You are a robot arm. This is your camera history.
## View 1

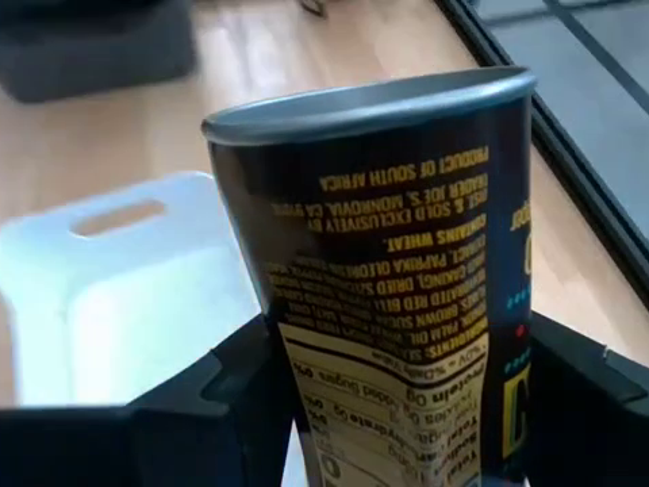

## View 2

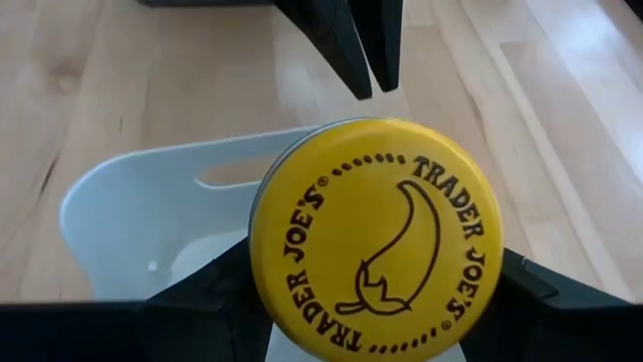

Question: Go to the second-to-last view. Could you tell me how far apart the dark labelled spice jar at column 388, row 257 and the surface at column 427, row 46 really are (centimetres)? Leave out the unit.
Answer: 48.0

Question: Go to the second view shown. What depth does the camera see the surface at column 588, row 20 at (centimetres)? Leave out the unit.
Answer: 29.7

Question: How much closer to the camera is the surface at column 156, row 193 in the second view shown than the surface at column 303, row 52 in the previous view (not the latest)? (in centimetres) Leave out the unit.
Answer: 33.0

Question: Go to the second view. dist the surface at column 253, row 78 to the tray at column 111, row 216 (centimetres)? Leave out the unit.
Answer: 15.6

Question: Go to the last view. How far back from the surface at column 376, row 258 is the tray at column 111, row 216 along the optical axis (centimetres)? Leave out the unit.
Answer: 5.7

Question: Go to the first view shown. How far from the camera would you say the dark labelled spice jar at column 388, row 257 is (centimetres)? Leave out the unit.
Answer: 5.4

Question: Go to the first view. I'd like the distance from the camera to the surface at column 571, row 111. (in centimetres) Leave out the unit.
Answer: 158.4

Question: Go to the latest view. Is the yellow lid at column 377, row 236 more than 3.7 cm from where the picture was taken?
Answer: Yes

